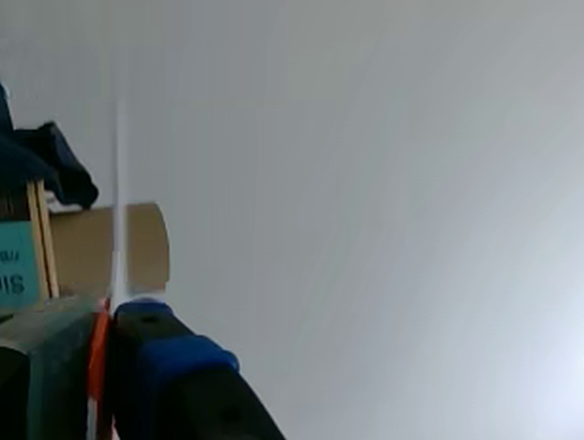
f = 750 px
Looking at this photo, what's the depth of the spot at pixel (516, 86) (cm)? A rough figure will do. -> 113 cm
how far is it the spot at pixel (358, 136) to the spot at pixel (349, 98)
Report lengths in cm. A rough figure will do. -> 7 cm
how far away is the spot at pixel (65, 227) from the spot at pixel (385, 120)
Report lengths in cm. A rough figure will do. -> 64 cm
